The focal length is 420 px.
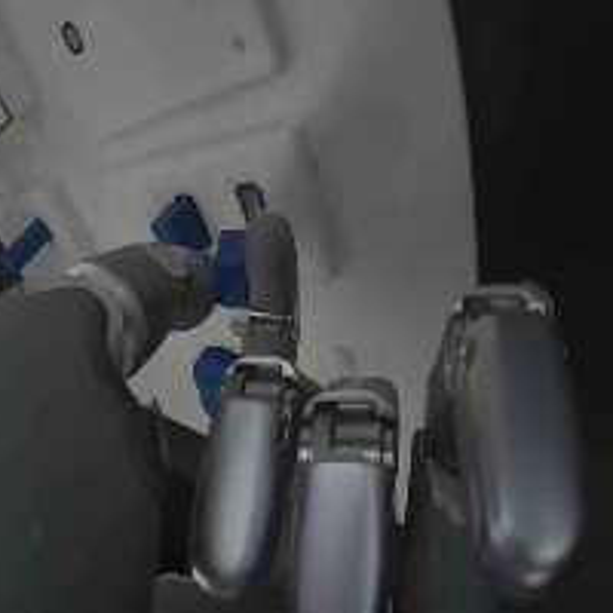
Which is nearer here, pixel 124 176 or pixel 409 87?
pixel 409 87

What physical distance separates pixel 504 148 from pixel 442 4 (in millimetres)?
38

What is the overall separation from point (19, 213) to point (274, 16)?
240mm

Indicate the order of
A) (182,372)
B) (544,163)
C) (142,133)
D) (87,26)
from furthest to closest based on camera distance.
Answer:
(182,372) → (142,133) → (87,26) → (544,163)

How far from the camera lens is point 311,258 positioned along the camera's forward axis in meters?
0.16

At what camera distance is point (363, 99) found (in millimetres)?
123

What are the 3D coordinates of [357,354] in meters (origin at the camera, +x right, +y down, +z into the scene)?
(0.023, 0.017, 0.187)

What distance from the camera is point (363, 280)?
163 millimetres

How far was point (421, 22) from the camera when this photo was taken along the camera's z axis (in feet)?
0.34

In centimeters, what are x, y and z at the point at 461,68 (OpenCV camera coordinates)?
(4.5, -5.2, 11.0)

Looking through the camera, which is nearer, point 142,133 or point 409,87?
point 409,87

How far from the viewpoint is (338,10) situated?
0.11 m

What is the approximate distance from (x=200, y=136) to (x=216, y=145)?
0.01m

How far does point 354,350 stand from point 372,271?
0.128 feet

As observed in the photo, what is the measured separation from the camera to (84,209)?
9.07 inches

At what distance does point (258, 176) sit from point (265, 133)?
1.3 centimetres

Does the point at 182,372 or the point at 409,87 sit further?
the point at 182,372

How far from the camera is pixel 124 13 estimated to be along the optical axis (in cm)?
12.7

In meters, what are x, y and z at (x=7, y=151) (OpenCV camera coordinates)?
(-0.204, -0.094, 0.235)

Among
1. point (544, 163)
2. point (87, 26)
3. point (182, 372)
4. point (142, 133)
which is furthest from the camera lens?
point (182, 372)

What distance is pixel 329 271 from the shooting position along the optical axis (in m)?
0.16

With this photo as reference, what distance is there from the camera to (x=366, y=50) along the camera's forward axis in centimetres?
11.4

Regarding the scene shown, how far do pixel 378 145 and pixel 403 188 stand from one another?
0.044 feet
